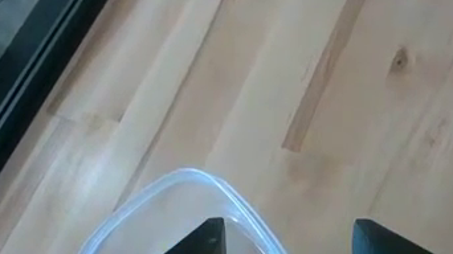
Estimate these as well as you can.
Query: How close are the fingertips to the wider bin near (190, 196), distance-wise?
Result: 15.3 cm
